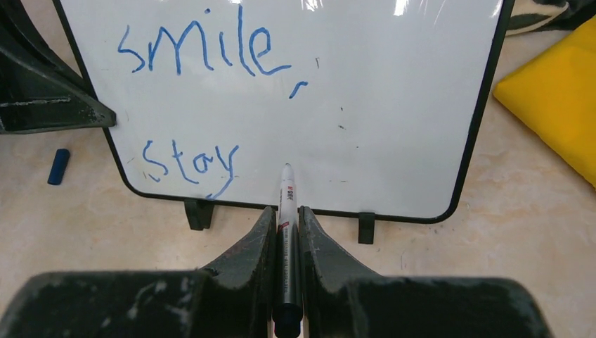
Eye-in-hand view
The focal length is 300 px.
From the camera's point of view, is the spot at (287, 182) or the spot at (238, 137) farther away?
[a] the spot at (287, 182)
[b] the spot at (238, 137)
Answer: b
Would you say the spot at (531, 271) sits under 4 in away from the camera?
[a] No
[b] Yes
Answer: a
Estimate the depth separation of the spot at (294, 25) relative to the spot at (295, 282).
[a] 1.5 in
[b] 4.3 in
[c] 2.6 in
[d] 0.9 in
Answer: b
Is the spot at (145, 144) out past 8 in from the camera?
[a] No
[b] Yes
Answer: b
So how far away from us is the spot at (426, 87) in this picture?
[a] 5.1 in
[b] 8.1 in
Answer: b
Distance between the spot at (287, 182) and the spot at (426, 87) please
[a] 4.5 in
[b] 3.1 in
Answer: a
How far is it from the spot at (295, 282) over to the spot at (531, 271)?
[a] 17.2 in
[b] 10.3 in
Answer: b
